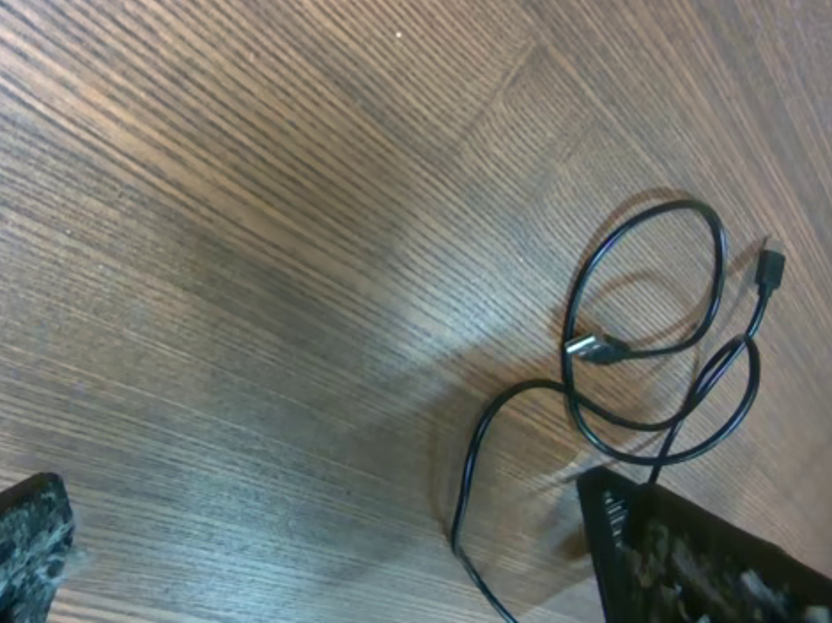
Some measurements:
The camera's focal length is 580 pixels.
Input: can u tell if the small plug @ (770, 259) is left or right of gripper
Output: Looks like right.
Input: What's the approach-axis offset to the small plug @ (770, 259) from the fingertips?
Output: I'd say 0.178m.
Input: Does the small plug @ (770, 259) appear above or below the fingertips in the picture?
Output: The small plug @ (770, 259) appears above the fingertips in the picture.
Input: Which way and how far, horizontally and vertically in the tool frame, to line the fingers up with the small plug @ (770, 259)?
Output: Move 0.195m to the right and 0.025m down.
